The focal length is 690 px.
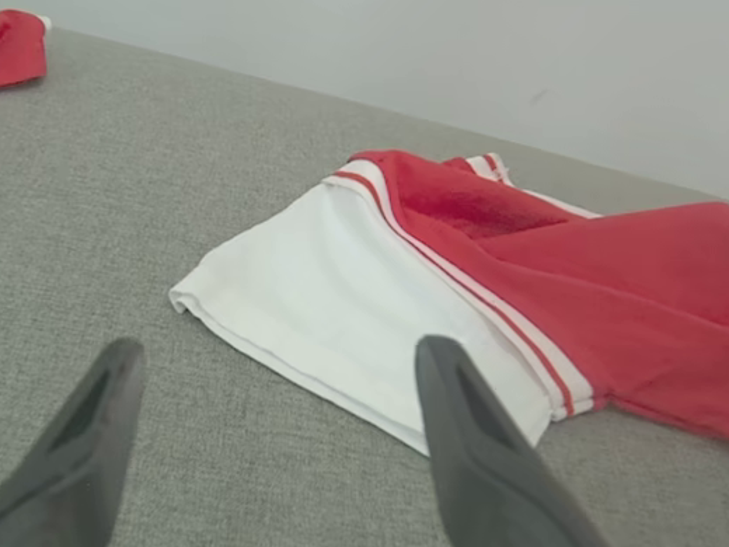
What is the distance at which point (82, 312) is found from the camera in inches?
8.74

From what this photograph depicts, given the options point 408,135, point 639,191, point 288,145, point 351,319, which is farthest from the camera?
point 639,191

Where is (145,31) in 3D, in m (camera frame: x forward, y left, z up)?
(0.619, 0.199, 0.220)

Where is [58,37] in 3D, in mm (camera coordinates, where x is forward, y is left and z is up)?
(425, 194, 151)

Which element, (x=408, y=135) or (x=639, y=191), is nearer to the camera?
(x=408, y=135)

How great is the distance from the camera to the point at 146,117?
0.352 m

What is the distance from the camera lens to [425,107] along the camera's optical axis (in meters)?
0.678

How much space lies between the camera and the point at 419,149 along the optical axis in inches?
16.53

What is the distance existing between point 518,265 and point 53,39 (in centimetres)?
32.1

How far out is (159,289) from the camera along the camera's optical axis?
241 mm

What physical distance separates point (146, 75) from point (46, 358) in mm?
252

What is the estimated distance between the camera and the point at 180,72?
430mm

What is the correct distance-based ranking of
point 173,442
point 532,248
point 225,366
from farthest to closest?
1. point 532,248
2. point 225,366
3. point 173,442

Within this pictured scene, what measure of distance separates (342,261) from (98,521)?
0.661 ft

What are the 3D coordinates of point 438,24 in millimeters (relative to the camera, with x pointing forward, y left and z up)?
(643, -63, 221)

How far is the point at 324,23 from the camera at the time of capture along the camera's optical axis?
63.2 centimetres

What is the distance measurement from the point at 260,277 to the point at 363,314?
1.65 inches

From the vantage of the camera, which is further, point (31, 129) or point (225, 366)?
point (31, 129)

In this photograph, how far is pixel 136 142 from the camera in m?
0.323

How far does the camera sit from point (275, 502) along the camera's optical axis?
0.629 ft

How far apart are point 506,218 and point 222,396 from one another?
161mm

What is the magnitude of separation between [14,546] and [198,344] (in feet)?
0.533

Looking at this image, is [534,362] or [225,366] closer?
[225,366]
